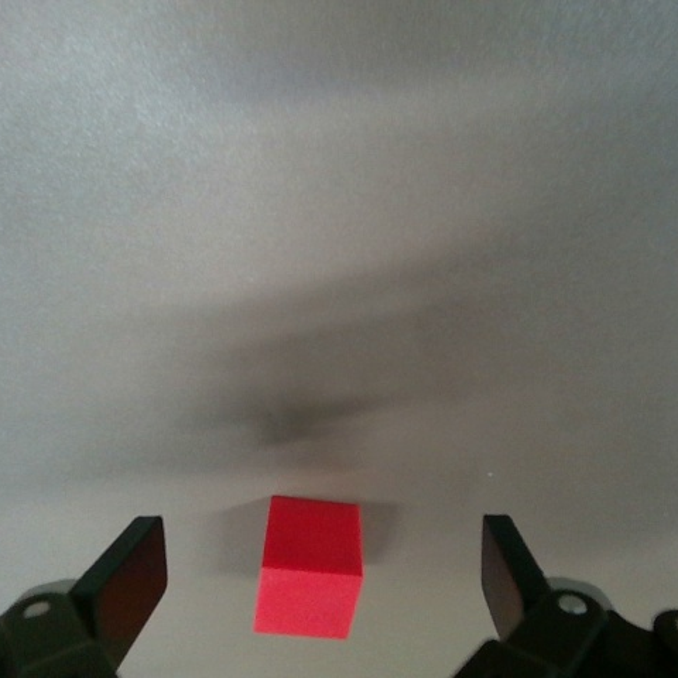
1. Test: the red cube near 312,568 width greater than 0.02 m?
yes
2. What's the depth to the red cube near 312,568?
Estimated at 0.18 m.
